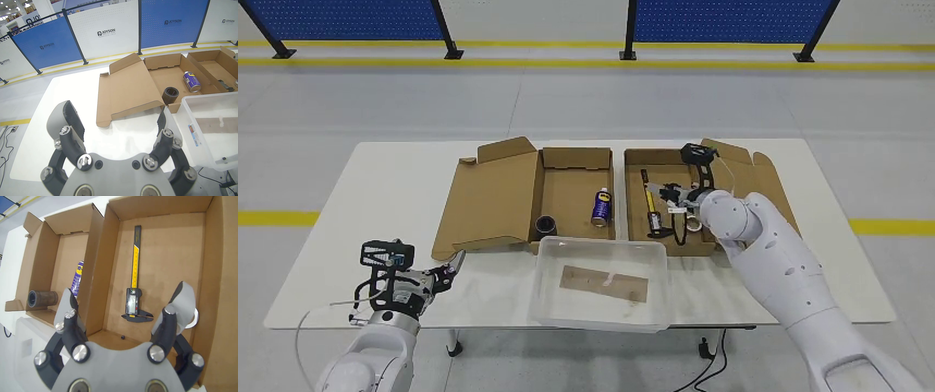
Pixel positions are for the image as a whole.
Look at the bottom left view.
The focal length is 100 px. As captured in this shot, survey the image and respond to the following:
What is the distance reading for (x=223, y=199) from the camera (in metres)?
0.122

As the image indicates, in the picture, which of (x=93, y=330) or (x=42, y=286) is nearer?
(x=93, y=330)

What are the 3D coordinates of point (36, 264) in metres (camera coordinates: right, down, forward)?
(-0.278, -0.097, 0.324)

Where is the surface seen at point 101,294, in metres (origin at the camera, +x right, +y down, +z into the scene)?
(-0.043, 0.002, 0.249)

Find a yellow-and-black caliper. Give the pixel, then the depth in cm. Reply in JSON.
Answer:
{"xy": [135, 279], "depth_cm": 23.2}

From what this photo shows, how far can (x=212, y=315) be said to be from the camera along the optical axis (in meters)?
0.142

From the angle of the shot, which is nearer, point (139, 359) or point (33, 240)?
point (139, 359)

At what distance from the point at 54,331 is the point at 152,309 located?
0.225m

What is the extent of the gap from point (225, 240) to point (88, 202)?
1.338 feet

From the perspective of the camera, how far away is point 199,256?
189mm

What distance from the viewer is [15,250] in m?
0.533

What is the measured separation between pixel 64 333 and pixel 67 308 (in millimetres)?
28

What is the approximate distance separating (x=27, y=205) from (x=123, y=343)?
4274 millimetres

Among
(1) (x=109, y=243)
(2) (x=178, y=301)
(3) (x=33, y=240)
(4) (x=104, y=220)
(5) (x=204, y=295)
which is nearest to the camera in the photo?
(2) (x=178, y=301)

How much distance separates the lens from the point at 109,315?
267 mm

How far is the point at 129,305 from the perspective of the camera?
0.757 feet

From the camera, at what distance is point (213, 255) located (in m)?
0.150

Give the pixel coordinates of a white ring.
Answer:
(194, 320)

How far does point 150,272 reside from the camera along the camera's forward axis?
0.228m
